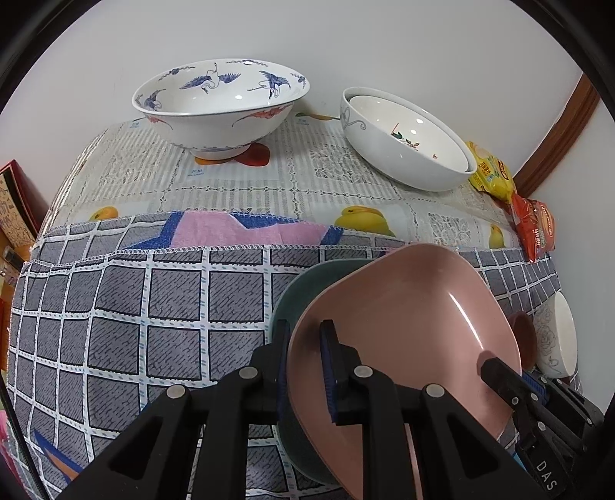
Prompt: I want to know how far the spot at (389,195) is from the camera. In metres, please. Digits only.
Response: 0.247

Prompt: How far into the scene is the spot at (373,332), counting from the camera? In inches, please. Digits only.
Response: 5.4

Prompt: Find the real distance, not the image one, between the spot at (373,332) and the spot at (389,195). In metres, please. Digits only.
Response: 0.173

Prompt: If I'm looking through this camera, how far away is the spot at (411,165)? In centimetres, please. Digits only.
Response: 20.3

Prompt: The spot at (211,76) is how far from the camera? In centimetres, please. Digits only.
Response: 21.0

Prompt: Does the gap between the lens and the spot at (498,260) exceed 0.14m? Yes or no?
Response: yes

